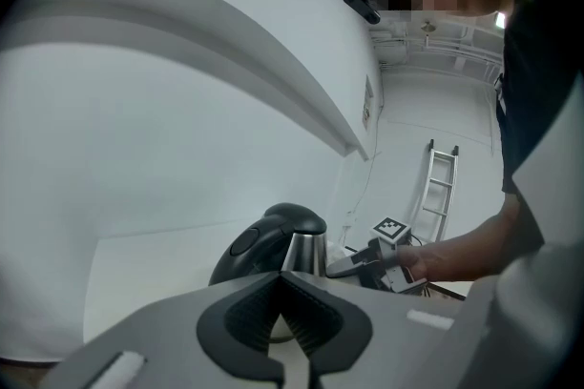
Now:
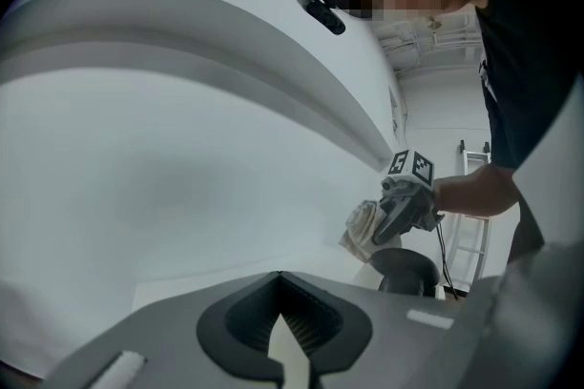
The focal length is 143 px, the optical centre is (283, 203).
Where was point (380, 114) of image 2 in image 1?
[346, 101]
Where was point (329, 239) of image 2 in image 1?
hidden
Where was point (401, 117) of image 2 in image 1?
[376, 108]
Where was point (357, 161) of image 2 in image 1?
[320, 144]
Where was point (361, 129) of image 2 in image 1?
[327, 113]
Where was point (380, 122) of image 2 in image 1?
[344, 108]
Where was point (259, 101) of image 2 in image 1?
[219, 79]
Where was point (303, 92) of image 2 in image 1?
[267, 73]
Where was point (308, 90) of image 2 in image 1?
[272, 70]
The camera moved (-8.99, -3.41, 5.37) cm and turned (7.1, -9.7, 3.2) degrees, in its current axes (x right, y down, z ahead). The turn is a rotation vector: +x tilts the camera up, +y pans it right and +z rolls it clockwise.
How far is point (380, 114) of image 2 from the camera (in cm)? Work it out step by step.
In image 1: (346, 101)
Lens distortion: too large to triangulate
Depth ≈ 62.1 cm
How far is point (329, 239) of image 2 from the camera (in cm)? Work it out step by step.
In image 1: hidden, so can't triangulate
Depth ≈ 77.6 cm
